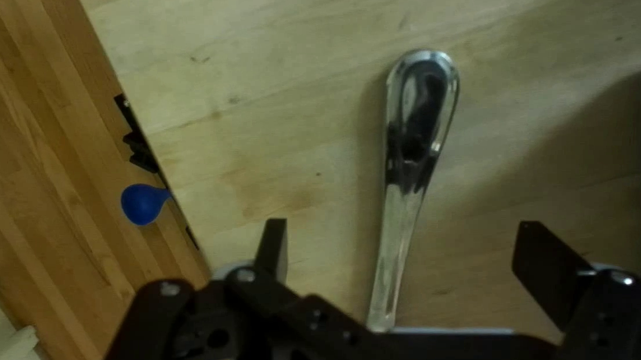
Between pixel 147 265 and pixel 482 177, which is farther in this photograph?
pixel 147 265

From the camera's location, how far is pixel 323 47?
14.9 cm

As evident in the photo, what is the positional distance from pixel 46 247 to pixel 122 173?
1.165 ft

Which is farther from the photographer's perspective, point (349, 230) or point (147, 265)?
point (147, 265)

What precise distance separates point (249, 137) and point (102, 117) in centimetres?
108.5

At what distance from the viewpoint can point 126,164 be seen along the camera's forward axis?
1135mm

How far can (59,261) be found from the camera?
4.100 feet

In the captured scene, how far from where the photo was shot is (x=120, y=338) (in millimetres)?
89

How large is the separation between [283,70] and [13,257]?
1444mm

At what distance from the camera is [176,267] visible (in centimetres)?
123.8

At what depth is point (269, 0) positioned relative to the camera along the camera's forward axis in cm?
14.4

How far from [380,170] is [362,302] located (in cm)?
6.2

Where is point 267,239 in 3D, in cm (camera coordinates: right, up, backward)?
(-1.7, -1.9, -13.7)

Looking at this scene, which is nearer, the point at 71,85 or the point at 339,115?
the point at 339,115

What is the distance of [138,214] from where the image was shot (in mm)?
833

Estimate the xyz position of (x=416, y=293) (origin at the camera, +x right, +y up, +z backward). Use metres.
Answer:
(0.042, -0.049, -0.184)

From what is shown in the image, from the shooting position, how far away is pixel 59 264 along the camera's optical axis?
4.110ft

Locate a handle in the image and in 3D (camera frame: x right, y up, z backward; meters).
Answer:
(420, 106), at (0.035, 0.025, -0.149)
